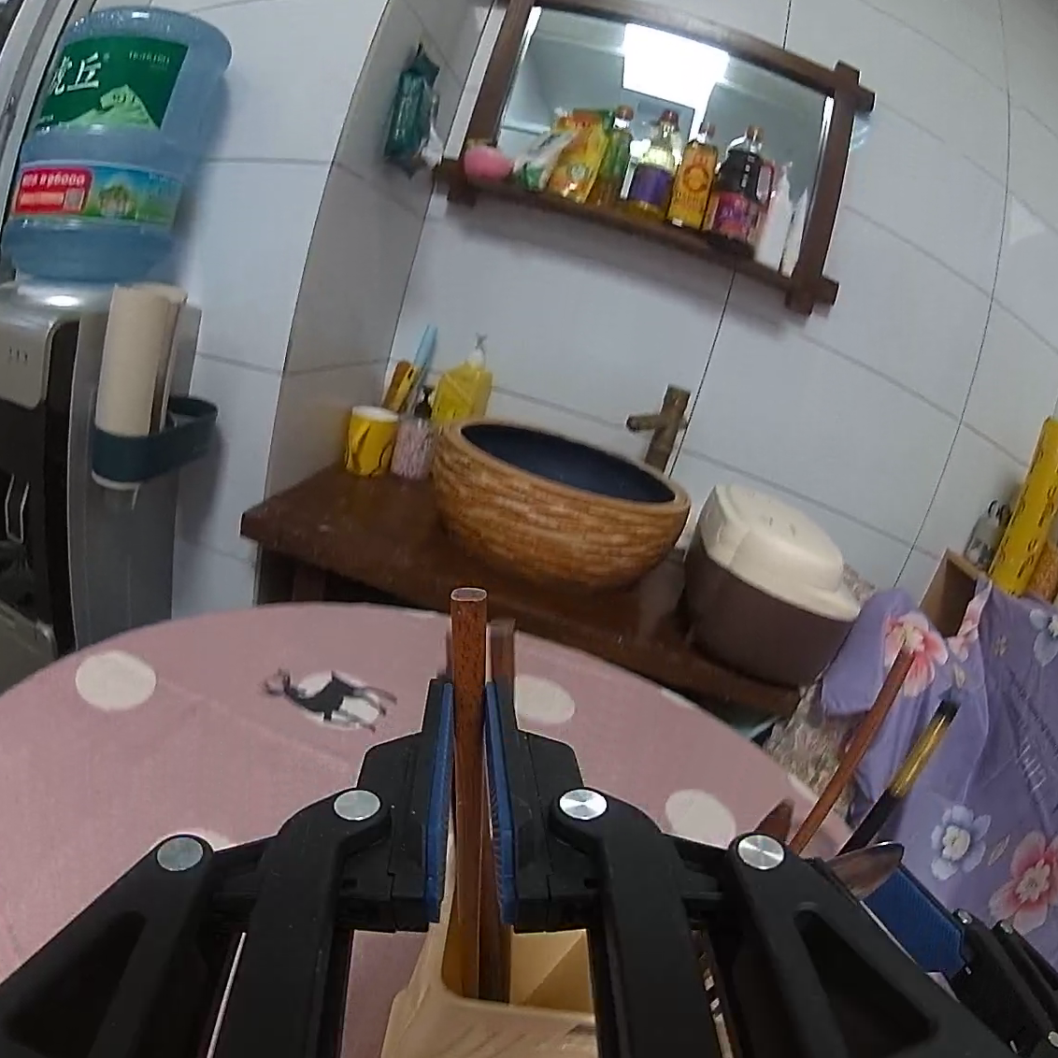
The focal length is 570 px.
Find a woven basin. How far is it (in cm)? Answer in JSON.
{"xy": [559, 509], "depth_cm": 67.5}
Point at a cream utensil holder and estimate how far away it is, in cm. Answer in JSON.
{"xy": [538, 1033], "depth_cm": 13.2}
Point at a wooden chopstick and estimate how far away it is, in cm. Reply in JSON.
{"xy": [870, 724], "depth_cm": 17.0}
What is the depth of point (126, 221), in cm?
52.4
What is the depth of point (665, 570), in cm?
91.8
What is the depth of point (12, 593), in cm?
64.4
